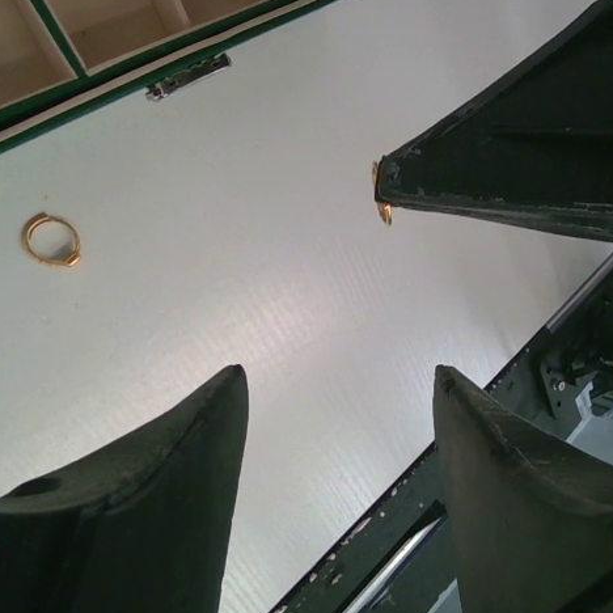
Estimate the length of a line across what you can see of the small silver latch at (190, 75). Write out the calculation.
Physical span ≈ 3.7 cm
Endpoints: (147, 96), (228, 57)
Span in pixels = √((228 − 147)² + (96 − 57)²) = 90 px
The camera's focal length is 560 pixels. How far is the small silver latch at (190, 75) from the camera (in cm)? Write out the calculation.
Distance = focal length × physical span / span in pixels = 560 × 3.7 / 90 = 23.0 cm
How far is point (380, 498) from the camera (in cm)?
40.3
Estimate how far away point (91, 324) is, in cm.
26.7
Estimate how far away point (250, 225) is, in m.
0.31
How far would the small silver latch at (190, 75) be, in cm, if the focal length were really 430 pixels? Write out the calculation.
Distance = focal length × physical span / span in pixels = 430 × 3.7 / 90 = 17.7 cm
